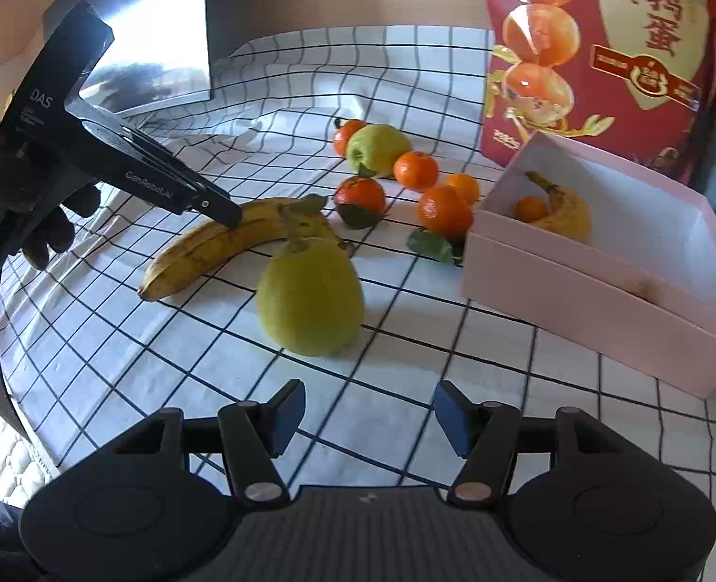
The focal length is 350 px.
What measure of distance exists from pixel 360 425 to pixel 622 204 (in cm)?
31.9

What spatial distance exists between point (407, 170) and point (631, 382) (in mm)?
260

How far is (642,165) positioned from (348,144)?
306 mm

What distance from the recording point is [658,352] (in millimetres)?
152

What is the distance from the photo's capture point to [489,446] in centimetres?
6.8

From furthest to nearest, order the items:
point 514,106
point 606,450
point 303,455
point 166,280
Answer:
point 514,106 > point 166,280 > point 303,455 > point 606,450

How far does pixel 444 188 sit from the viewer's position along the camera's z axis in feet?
0.844

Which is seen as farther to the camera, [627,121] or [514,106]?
[514,106]

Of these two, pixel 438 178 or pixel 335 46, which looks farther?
pixel 335 46

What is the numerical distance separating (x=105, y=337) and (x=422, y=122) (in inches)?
16.40

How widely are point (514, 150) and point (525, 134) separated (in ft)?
0.091

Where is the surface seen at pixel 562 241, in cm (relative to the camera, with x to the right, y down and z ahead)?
(10.6, -2.7, 16.2)

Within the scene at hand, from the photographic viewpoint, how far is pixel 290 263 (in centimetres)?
17.2

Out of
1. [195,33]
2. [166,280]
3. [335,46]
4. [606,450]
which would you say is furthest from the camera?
[335,46]

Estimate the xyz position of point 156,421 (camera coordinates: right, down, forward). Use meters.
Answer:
(-0.051, 0.032, 0.074)

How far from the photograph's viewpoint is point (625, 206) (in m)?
0.270

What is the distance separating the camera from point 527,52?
0.269m

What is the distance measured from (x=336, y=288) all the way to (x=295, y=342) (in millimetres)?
36

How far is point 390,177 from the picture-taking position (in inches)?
14.13

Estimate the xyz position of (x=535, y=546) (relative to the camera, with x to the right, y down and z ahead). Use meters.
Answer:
(0.027, 0.039, 0.039)

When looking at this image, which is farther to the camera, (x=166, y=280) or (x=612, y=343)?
(x=166, y=280)

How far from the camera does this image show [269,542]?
0.043m

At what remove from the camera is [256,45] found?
18.40 inches
